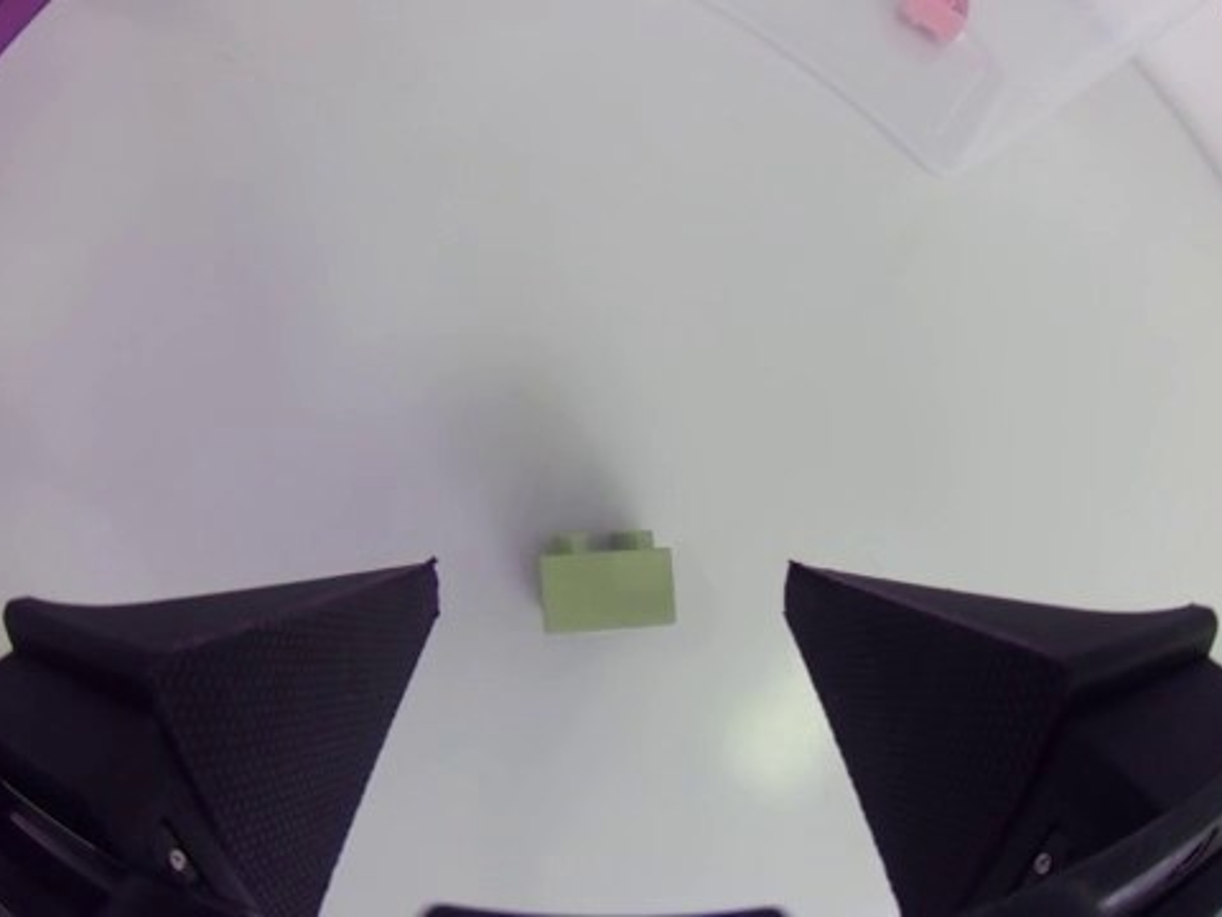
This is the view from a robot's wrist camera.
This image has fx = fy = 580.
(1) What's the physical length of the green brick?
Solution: 0.030m
